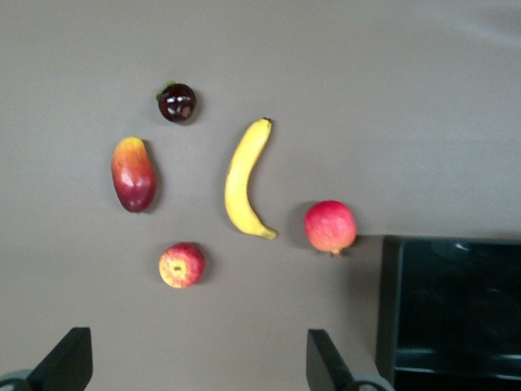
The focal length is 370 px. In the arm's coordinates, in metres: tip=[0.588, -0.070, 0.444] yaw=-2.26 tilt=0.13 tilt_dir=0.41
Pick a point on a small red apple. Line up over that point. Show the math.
Small red apple: at (182, 263)
Spot straight below the gripper: (249, 239)
Offset right in the picture ≈ -0.099 m
Offset up in the picture ≈ -0.029 m
Picture right, in the arm's axes = (cos(yaw), sin(yaw)) = (cos(-2.26), sin(-2.26)) = (-0.636, -0.772)
Picture up, in the arm's axes = (-sin(yaw), cos(yaw)) = (0.772, -0.636)
Move = offset right × picture right + offset up × picture up = -0.099 × (-0.636, -0.772) + (-0.029) × (0.772, -0.636) = (0.041, 0.095) m
Goal = tip + move = (0.588, -0.070) + (0.041, 0.095) = (0.629, 0.025) m
Length of the move = √(0.041² + 0.095²) = 0.103 m
Lined up before the move (within 0.02 m)? 0.103 ≥ 0.02, so no
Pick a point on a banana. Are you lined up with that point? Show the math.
Banana: at (251, 144)
Spot straight below the gripper: (249, 239)
Offset right in the picture ≈ 0.009 m
Offset up in the picture ≈ 0.151 m
Picture right, in the arm's axes = (cos(yaw), sin(yaw)) = (cos(-2.26), sin(-2.26)) = (-0.636, -0.772)
Picture up, in the arm's axes = (-sin(yaw), cos(yaw)) = (0.772, -0.636)
Move = offset right × picture right + offset up × picture up = 0.009 × (-0.636, -0.772) + 0.151 × (0.772, -0.636) = (0.111, -0.103) m
Goal = tip + move = (0.588, -0.070) + (0.111, -0.103) = (0.699, -0.173) m
Length of the move = √(0.111² + (-0.103)²) = 0.151 m
Lined up (within 0.02 m)? 0.151 ≥ 0.02, so no
